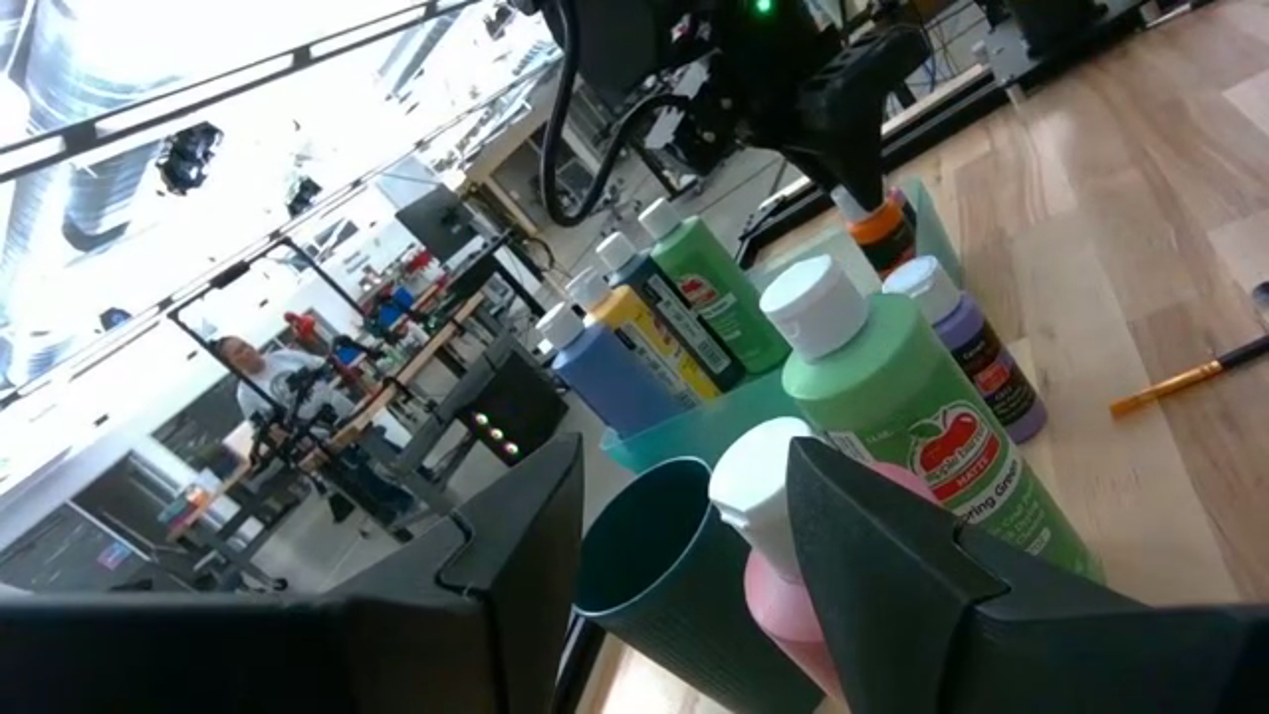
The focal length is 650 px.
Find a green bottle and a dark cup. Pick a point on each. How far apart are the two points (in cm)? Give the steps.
Green bottle: at (689, 254), depth ≈ 49.8 cm
Dark cup: at (689, 554), depth ≈ 23.2 cm
Offset in the image plane ≈ 15.4 cm
Depth offset = 49.8 - 23.2 = 26.6 cm
Straight-line distance = sqrt(offset in the image plane^2 + depth offset^2) = sqrt(15.4^2 + 26.6^2) = 30.7 cm
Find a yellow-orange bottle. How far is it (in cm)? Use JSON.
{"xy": [615, 306], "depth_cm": 47.9}
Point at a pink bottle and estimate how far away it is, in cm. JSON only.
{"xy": [746, 482], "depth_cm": 13.2}
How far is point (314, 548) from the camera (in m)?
3.484
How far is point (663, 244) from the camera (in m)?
0.505
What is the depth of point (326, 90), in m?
4.036
